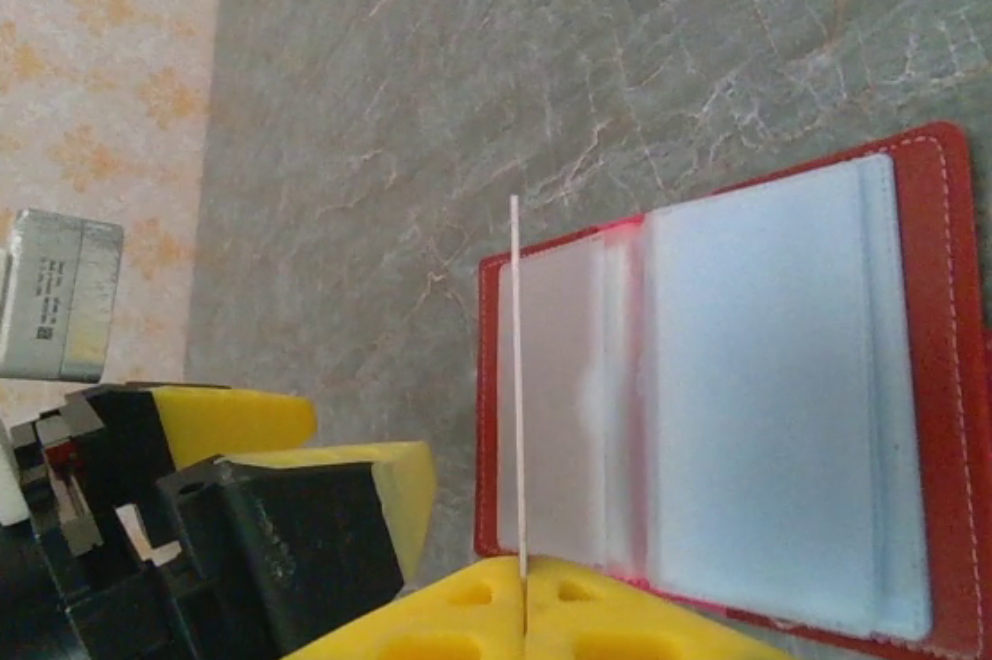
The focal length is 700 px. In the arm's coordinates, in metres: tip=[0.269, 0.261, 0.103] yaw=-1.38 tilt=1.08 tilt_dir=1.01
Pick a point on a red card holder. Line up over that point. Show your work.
Red card holder: pixel (967, 646)
Spot straight below the gripper: (855, 545)
Gap right in the picture ≈ 0.018 m
Gap up in the picture ≈ -0.017 m
Picture right, in the arm's axes = (cos(yaw), sin(yaw)) = (cos(-1.38), sin(-1.38)) = (0.190, -0.982)
Picture up, in the arm's axes = (-sin(yaw), cos(yaw)) = (0.982, 0.190)
Move = gap right × picture right + gap up × picture up = 0.018 × (0.190, -0.982) + (-0.017) × (0.982, 0.190) = (-0.013, -0.021) m
New position = tip + move = (0.269, 0.261) + (-0.013, -0.021) = (0.256, 0.240) m
Length of the move = √((-0.013)² + (-0.021)²) = 0.025 m
Already lined up (within 0.02 m)? 0.025 ≥ 0.02, so no
